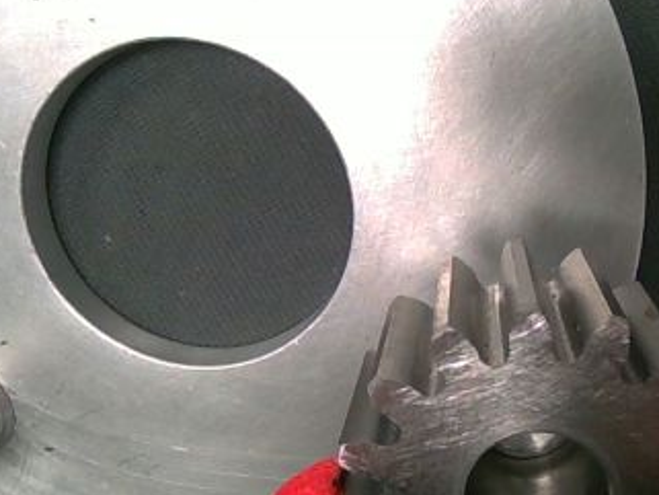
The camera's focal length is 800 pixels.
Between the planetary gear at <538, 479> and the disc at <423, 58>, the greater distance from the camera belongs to the disc.
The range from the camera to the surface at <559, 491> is 8 centimetres.
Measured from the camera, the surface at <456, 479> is 8 centimetres away.
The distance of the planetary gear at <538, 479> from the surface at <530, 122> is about 5 centimetres.
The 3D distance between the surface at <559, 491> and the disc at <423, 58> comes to 6 centimetres.
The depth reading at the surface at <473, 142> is 11 centimetres.
